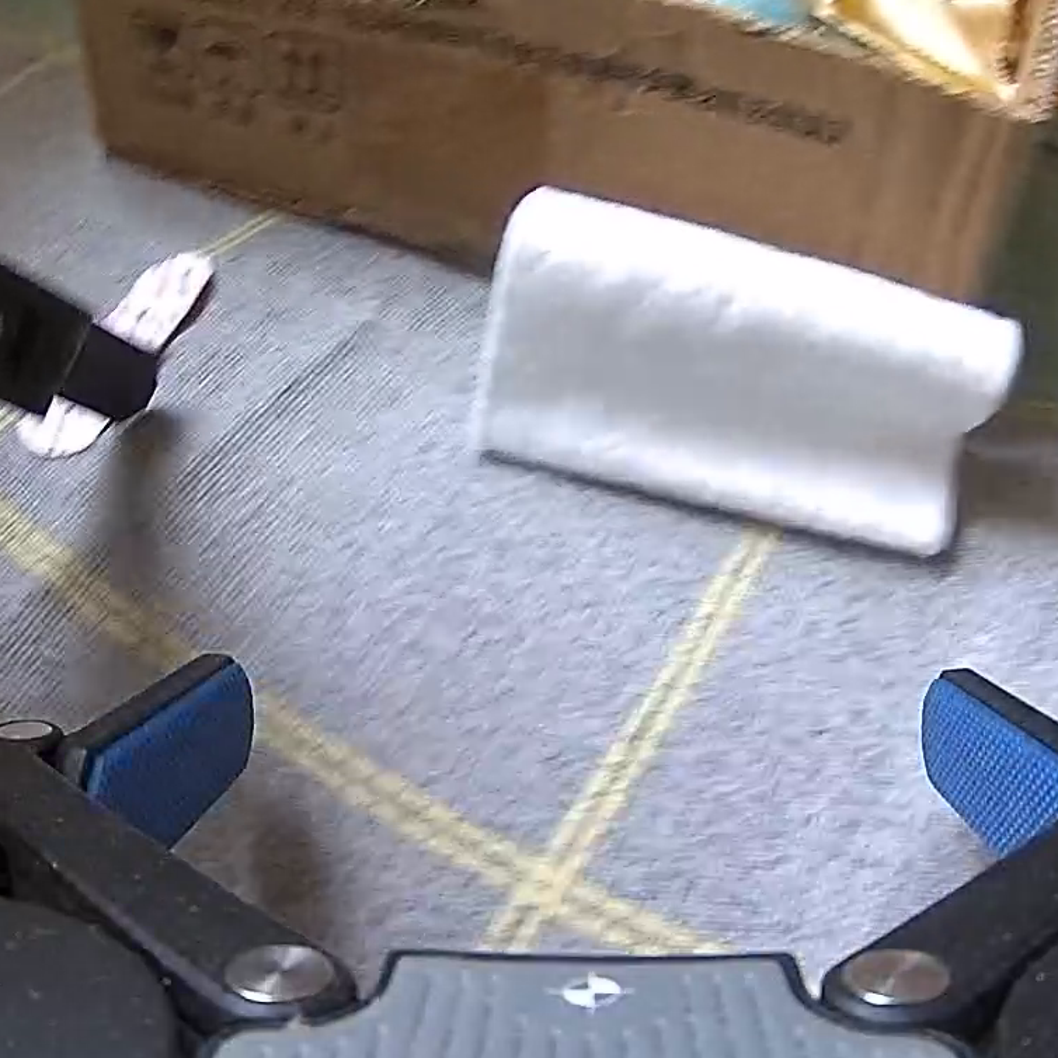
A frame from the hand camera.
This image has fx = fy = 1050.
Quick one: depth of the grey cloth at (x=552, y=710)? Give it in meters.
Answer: 0.17 m
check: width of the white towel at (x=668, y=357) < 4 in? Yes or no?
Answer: yes
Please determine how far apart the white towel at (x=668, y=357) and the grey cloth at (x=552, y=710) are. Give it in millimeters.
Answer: 67 mm
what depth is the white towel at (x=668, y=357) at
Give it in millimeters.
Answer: 192 mm
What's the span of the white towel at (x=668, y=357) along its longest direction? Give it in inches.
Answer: 4 in
